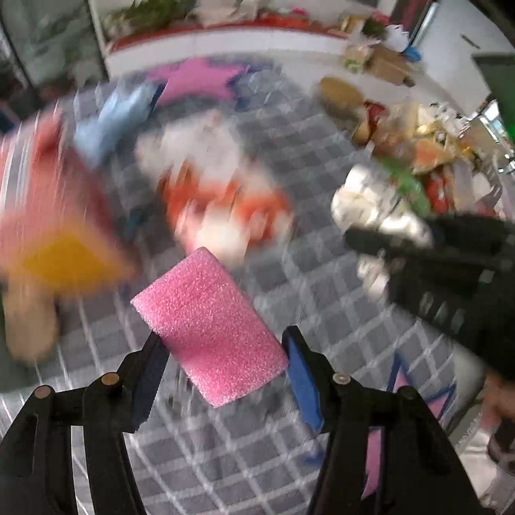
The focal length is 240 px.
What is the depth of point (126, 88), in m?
0.30
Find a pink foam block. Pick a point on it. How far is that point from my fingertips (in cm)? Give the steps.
Where the fingertips would meet: pixel (226, 333), depth ≈ 13.1 cm
Pink foam block: pixel (227, 351), depth ≈ 10.0 cm
Forward = object depth - fingertip depth = 10.0 - 13.1 = -3.1 cm
Right of the fingertips ≈ 0.1 cm
Down from the fingertips ≈ 0.0 cm
Total distance = sqrt(forward^2 + right^2 + down^2) = sqrt((-3.1)^2 + 0.1^2 + 0.0^2) = 3.1 cm
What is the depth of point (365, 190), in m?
0.15
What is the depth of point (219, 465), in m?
0.18
